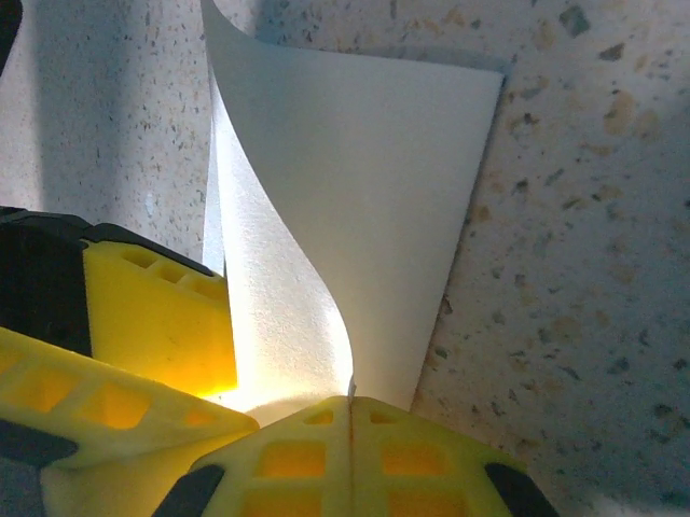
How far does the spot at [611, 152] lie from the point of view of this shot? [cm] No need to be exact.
The depth is 6 cm.
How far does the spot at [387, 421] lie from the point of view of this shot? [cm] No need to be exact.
The depth is 8 cm.
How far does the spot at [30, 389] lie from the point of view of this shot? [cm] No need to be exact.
The depth is 7 cm.
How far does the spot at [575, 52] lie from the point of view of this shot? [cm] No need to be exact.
The depth is 6 cm.
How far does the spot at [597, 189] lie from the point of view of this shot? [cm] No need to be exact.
The depth is 6 cm.
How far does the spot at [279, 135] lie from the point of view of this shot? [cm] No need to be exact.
The depth is 10 cm.
